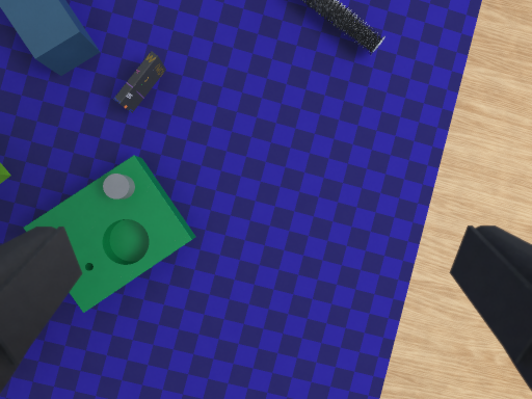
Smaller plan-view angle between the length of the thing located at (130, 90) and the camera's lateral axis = 53°
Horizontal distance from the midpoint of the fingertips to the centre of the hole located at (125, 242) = 11.5 centimeters
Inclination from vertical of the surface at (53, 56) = 0°
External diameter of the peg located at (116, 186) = 2.1 centimeters
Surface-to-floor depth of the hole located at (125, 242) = 1.5 centimeters
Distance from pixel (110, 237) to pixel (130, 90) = 13.2 centimeters
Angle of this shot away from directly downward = 3°
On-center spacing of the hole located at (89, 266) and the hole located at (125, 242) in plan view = 3.8 centimeters
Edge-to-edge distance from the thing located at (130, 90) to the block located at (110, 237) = 4.3 centimeters
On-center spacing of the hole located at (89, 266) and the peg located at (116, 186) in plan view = 7.5 centimeters
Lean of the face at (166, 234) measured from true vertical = 90°
